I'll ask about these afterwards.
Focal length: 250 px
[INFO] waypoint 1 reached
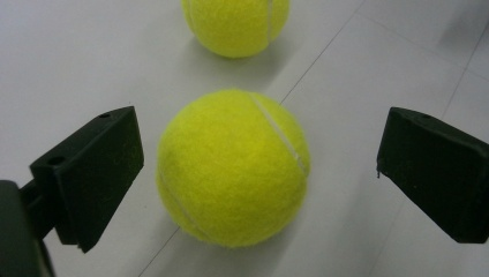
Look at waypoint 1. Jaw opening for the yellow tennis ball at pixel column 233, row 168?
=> 0.057m
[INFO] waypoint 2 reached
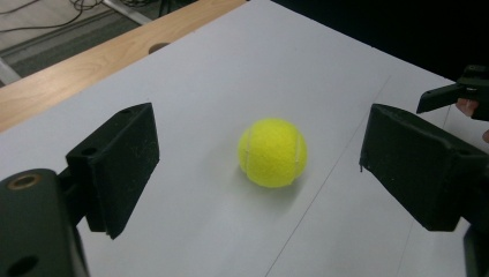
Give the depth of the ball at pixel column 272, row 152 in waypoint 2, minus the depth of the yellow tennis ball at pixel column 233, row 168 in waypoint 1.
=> 0.133m
